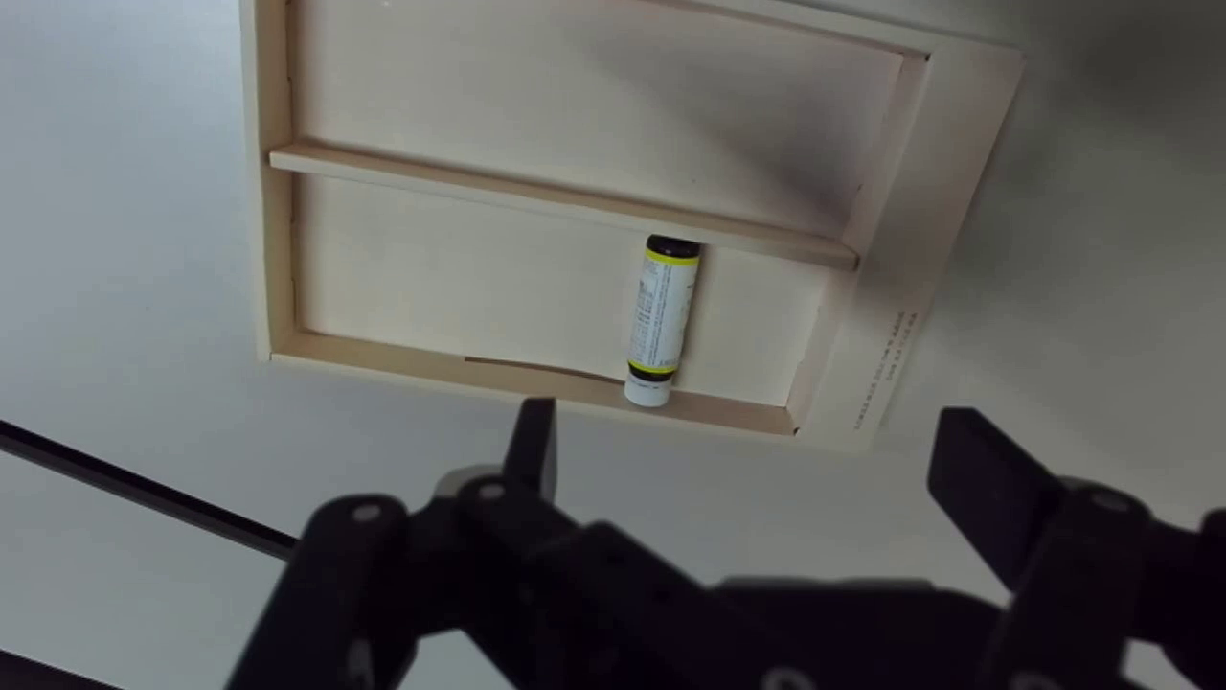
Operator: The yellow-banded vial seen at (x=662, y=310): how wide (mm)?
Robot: 24
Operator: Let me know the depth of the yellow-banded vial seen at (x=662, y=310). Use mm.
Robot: 305
